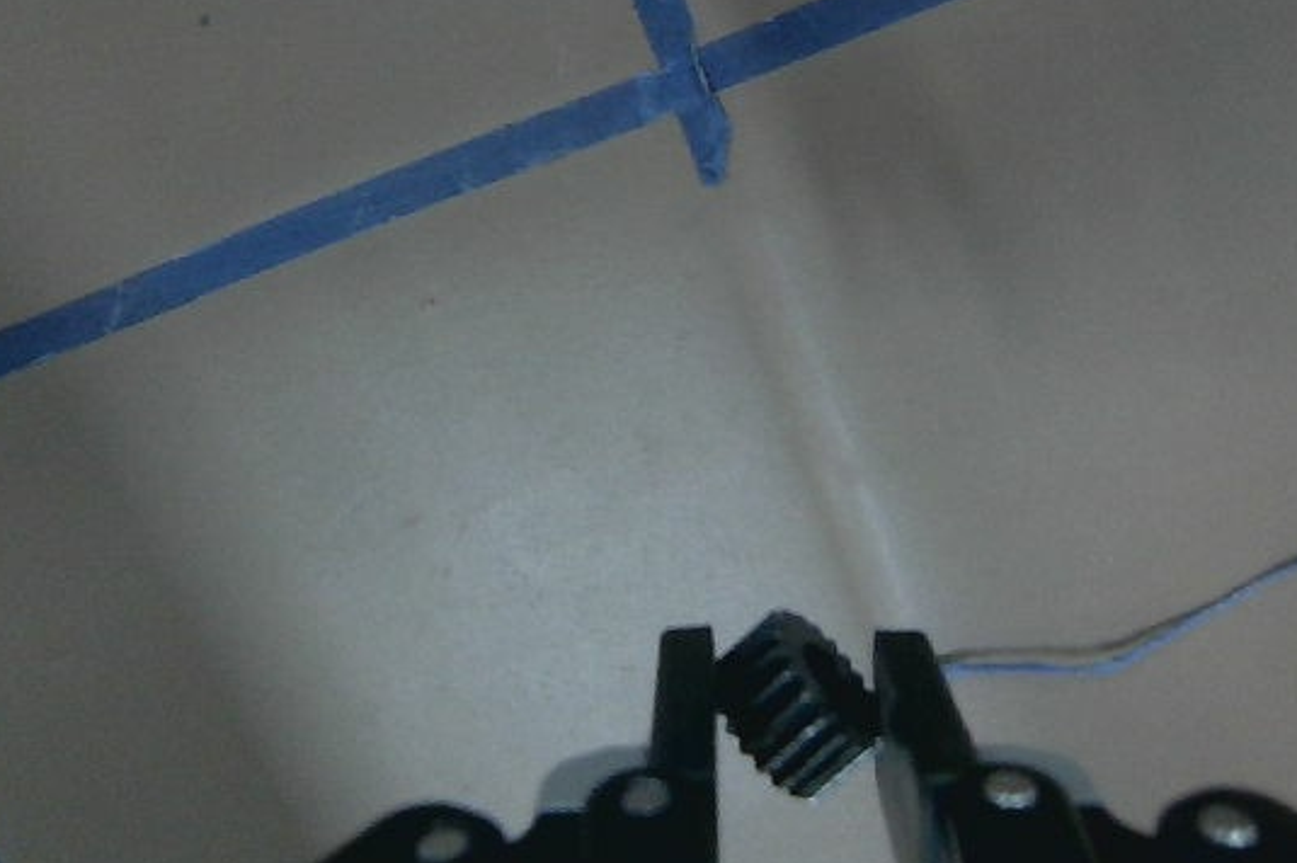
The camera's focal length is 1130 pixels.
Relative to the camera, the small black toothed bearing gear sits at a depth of 14.6 cm.
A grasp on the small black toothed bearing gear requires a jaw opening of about 2.1 cm.
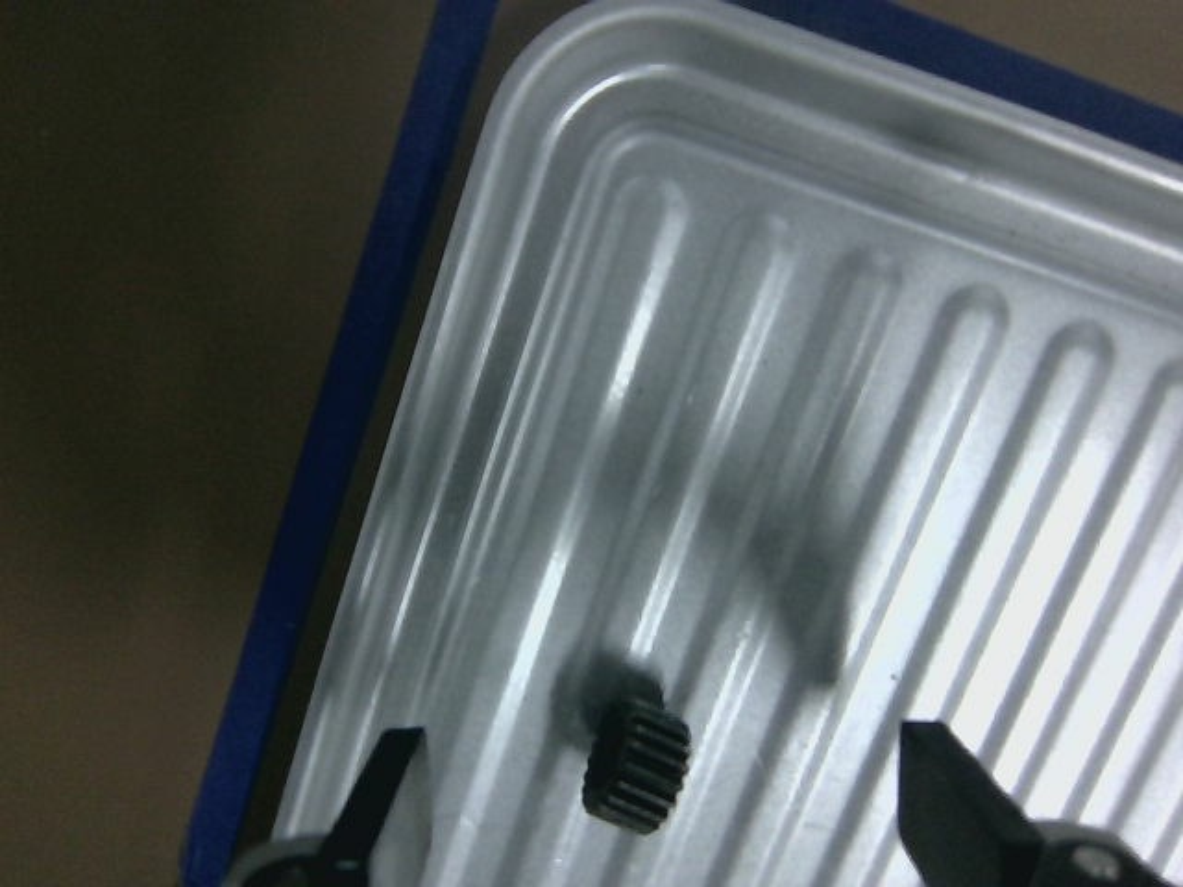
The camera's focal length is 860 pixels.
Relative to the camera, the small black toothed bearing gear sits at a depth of 15.5 cm.
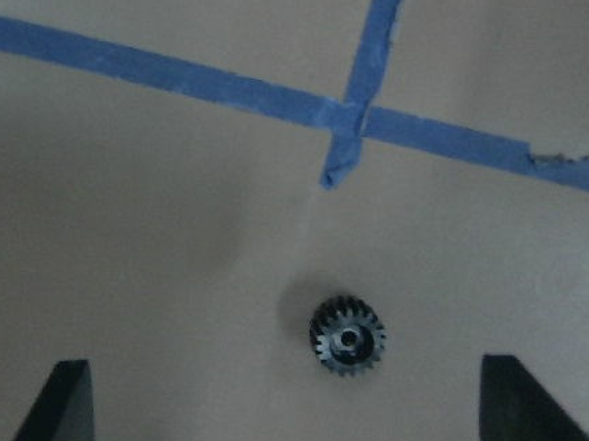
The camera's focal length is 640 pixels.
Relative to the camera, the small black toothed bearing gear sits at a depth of 19.4 cm.
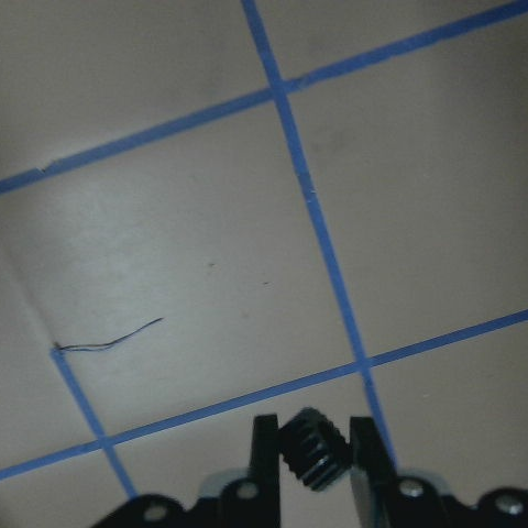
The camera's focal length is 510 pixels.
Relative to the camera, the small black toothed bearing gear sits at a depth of 14.5 cm.
